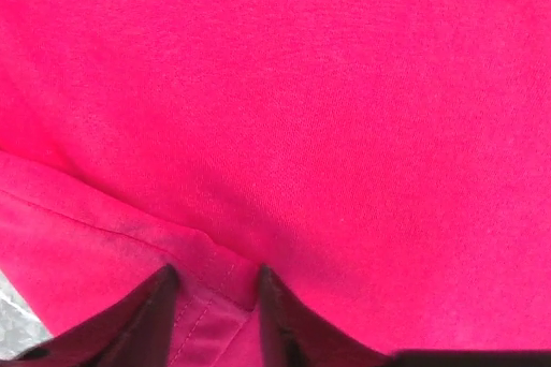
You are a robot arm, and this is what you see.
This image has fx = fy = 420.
How deep is the fabric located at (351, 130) relative to the fingertips, in the gripper's pointing direction (inches)? Answer: around 0.7 inches
In the left-right direction, how far is the fabric from the fingers (inches)? Answer: 1.6 inches to the right
